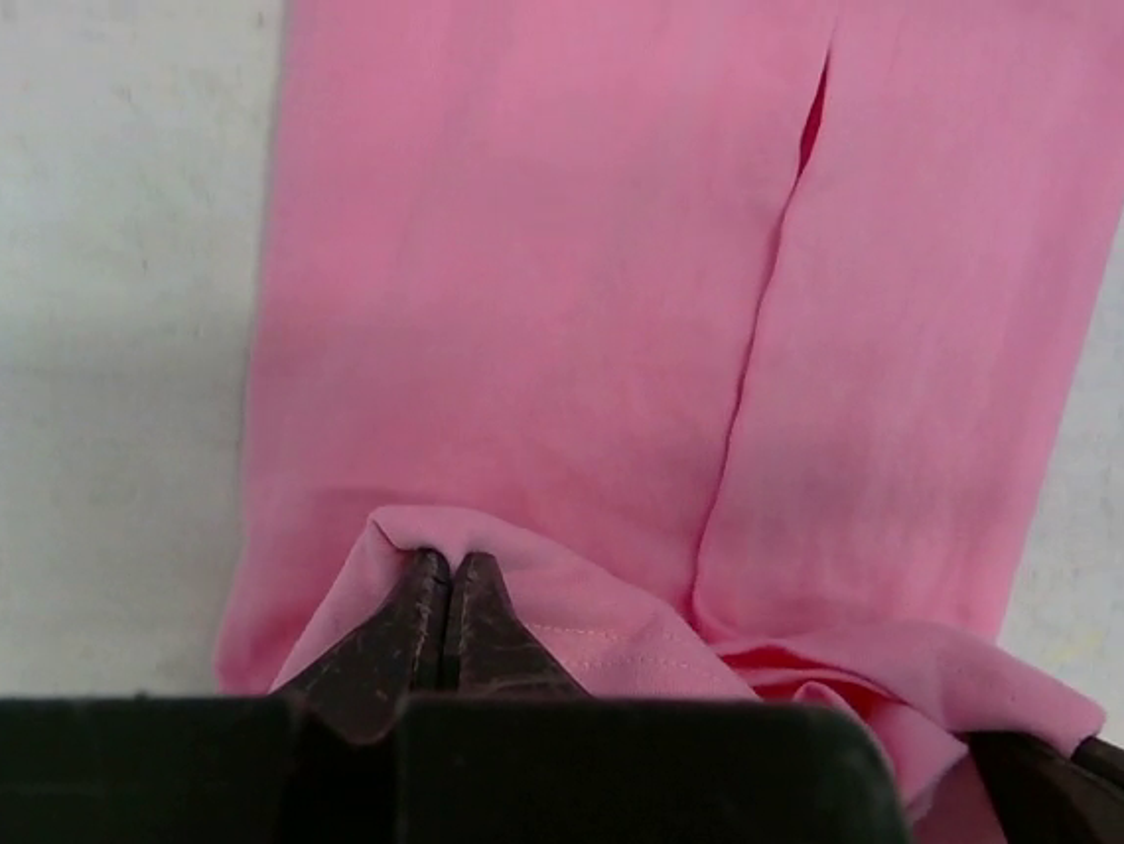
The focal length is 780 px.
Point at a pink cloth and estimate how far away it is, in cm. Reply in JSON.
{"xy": [553, 281], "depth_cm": 19.3}
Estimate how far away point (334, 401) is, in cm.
18.8
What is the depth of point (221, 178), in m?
0.180
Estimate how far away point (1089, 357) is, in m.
0.219
